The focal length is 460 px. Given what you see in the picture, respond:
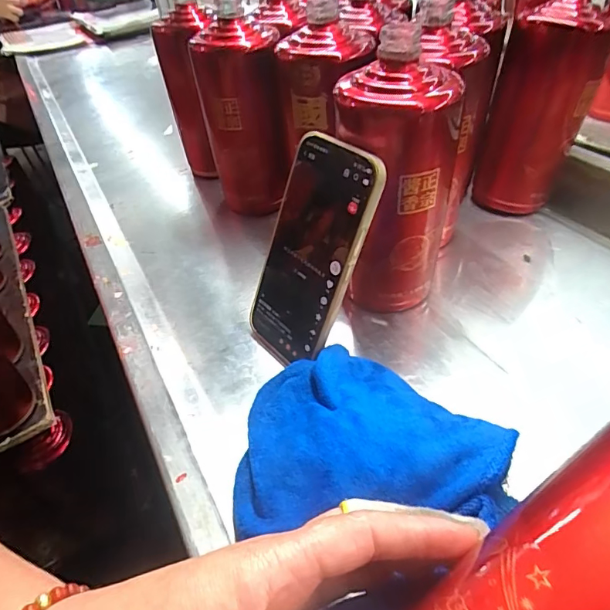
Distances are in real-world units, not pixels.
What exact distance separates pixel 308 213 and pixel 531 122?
9.58 inches

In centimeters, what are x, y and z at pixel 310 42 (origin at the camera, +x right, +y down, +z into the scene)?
(0.5, -21.3, 37.6)

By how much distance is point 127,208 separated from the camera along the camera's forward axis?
1656 millimetres

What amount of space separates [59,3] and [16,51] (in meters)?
0.420

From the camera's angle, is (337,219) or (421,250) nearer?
(337,219)

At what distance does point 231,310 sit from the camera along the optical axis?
16.18 inches

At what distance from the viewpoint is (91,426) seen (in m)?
0.790

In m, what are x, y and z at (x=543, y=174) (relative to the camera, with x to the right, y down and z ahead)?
(0.223, -0.122, 0.433)

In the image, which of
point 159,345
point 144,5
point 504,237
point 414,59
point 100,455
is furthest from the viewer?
point 144,5

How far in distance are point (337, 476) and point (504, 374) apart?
0.163 m

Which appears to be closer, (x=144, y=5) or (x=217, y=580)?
(x=217, y=580)

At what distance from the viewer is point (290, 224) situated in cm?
34.1

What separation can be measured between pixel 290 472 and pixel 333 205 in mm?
168

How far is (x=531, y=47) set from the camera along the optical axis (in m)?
0.392

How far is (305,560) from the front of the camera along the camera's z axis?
168 mm

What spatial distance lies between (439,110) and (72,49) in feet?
3.624

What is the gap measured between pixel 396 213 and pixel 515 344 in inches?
5.46

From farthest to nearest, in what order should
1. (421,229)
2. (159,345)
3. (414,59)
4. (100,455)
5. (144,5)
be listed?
(144,5) → (100,455) → (159,345) → (421,229) → (414,59)

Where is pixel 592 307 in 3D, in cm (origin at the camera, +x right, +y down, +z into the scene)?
(22.3, 0.2, 36.0)

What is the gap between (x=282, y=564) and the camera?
16.5 centimetres

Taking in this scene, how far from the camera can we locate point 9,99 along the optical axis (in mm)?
1196

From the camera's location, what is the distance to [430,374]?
339mm

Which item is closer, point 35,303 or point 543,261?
point 543,261
